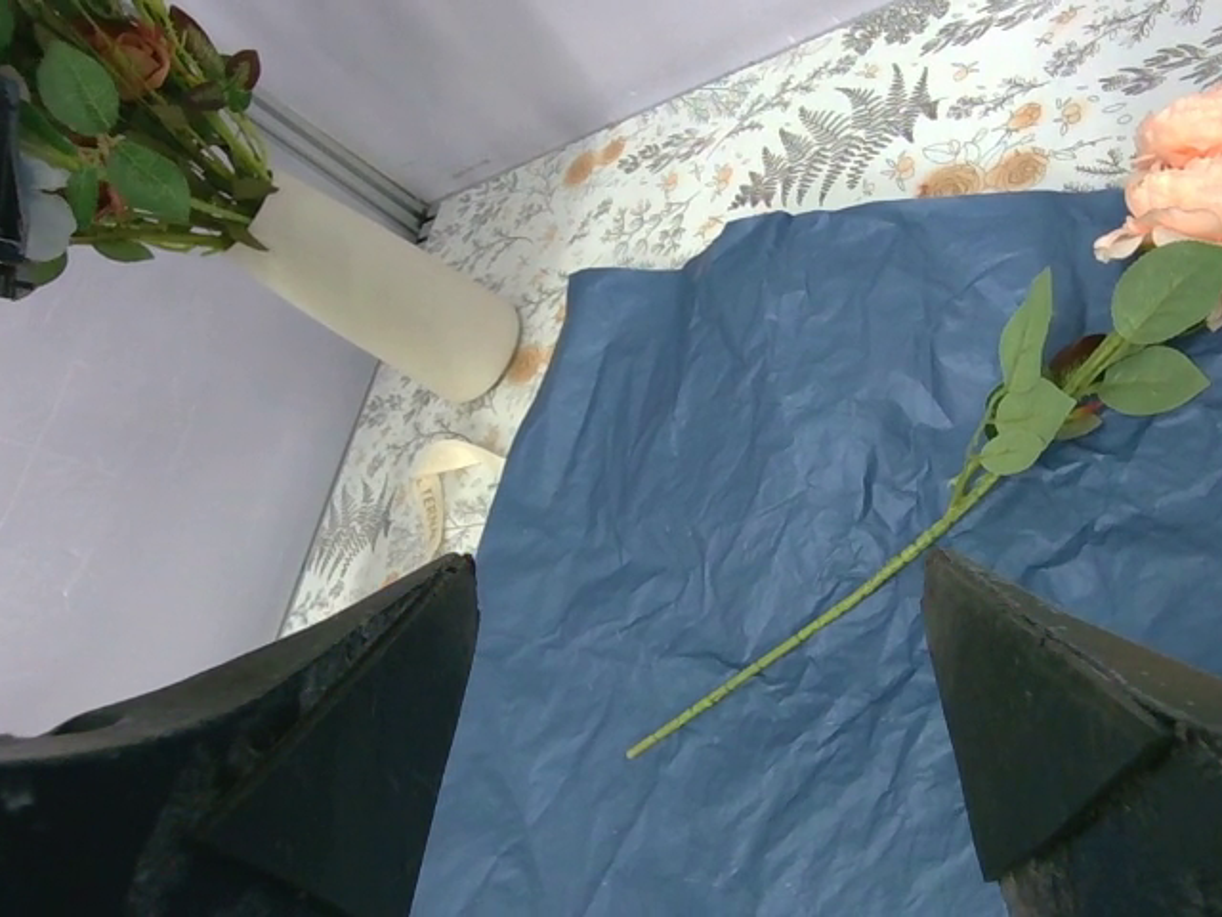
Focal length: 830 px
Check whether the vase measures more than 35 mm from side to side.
yes
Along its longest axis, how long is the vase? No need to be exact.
about 207 mm
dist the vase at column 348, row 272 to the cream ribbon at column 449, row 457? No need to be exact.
about 162 mm
